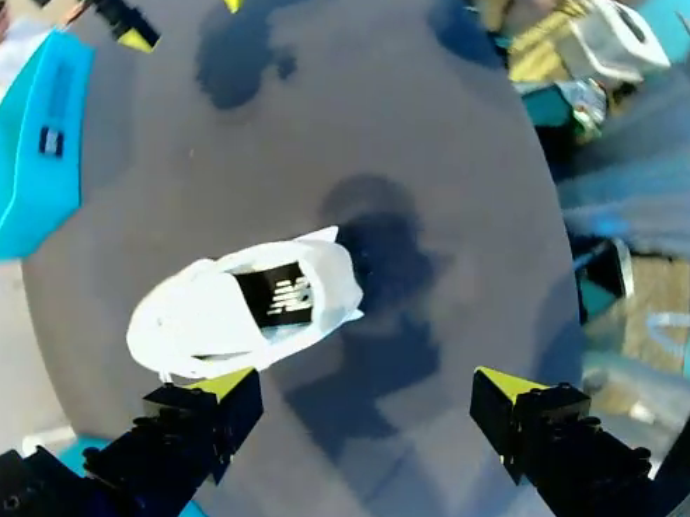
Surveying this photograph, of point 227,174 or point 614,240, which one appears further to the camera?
point 614,240

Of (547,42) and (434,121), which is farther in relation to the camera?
(547,42)

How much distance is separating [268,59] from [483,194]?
0.994ft

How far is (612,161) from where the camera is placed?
37.9 centimetres

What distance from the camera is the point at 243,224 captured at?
0.307m

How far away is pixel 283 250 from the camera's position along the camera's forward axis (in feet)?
0.718

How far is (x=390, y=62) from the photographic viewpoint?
0.289m

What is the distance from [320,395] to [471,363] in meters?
0.174

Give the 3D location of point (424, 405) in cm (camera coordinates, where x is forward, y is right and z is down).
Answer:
(30.0, 8.8, 16.8)

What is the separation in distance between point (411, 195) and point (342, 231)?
0.261 ft

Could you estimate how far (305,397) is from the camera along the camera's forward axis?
1.016ft

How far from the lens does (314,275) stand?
0.186 m

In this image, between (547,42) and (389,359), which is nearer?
(389,359)

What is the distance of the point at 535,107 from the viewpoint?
67.7 centimetres

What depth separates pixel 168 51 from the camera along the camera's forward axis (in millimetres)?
309

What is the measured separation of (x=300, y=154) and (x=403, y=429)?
1.088 feet

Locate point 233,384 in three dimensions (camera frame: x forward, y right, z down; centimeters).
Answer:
(8.4, -3.6, 4.0)
